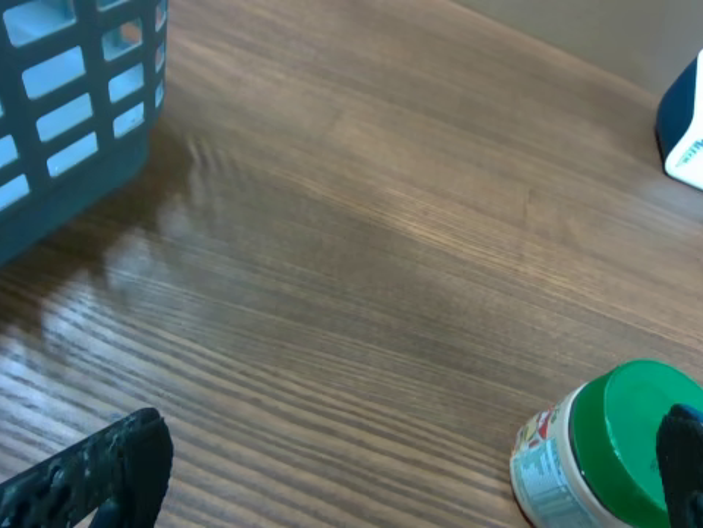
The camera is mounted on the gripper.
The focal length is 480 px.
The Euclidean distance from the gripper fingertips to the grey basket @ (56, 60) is 190 millimetres.
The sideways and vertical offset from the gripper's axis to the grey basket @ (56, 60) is 133 millimetres left and 63 millimetres up.
